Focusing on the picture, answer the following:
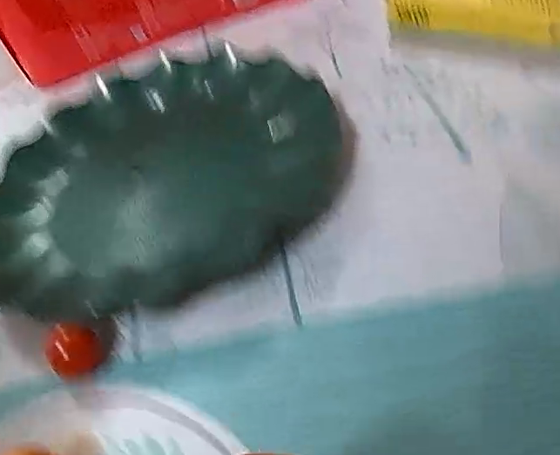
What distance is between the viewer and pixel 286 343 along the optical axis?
23.5cm

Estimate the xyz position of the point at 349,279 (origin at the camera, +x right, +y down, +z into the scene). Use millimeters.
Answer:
(33, 24, 252)

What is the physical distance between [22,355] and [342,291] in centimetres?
17.6

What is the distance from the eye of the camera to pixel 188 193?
1.014 ft

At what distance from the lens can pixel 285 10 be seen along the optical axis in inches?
18.79

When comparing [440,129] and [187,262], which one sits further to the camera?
[440,129]

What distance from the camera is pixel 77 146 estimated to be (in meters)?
0.37

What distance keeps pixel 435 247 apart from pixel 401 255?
18 millimetres

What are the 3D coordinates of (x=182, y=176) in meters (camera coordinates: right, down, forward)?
(-0.058, -0.032, 0.320)

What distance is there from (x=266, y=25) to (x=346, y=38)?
0.08m

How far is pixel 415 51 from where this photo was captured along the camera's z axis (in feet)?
1.26

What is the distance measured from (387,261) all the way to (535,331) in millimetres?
78

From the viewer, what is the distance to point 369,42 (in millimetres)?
406

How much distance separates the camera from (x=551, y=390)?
196mm

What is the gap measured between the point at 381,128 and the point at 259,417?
19.5 cm

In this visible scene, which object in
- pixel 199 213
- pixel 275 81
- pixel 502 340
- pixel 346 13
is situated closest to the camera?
pixel 502 340

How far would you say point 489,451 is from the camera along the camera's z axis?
18.4cm

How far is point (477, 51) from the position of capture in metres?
0.37

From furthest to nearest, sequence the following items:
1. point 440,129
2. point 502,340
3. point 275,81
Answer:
point 275,81
point 440,129
point 502,340

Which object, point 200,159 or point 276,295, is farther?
point 200,159

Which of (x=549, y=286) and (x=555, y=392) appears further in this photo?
(x=549, y=286)

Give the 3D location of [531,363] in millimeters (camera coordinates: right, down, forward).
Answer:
(109, 52, 206)

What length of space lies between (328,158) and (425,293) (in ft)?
0.28
